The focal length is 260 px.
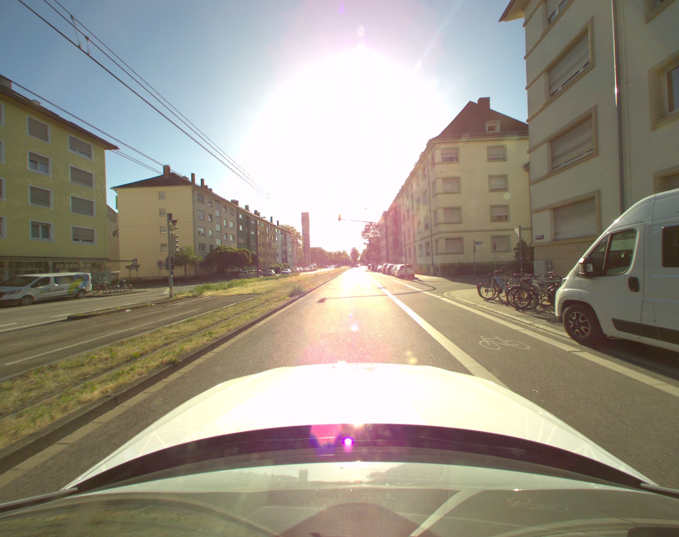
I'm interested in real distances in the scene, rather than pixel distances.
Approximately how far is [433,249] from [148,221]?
4449cm

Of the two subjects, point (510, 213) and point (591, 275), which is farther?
point (510, 213)

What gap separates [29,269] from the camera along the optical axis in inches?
888

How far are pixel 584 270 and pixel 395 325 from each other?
3.81m

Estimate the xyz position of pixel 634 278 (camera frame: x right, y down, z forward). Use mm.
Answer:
(4303, 141, 3687)

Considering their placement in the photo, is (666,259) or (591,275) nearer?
(666,259)

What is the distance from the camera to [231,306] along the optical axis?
10.9m

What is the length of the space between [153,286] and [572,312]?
41.4m

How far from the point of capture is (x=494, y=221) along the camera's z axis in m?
26.5

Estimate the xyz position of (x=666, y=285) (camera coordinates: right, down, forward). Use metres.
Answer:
(4.29, 0.22, 3.30)

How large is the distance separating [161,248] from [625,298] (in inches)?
2068

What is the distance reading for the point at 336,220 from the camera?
26.5 meters

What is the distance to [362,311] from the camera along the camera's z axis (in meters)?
8.54

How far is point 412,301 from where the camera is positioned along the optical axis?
10.4 metres

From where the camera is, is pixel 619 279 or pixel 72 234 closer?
pixel 619 279

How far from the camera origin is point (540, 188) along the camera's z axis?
12089 mm

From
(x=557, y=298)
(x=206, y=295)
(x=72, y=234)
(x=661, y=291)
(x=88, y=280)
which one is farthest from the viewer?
(x=72, y=234)

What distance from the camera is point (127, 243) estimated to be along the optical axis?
44429mm

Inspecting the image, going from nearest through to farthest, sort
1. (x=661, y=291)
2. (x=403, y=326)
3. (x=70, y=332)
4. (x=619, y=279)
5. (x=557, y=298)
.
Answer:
(x=661, y=291), (x=619, y=279), (x=557, y=298), (x=403, y=326), (x=70, y=332)

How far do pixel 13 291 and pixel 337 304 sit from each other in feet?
71.3

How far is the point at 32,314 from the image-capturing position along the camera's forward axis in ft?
43.2

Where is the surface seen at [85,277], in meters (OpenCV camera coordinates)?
(-20.24, 0.68, 22.06)

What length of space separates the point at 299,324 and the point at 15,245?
2797 cm
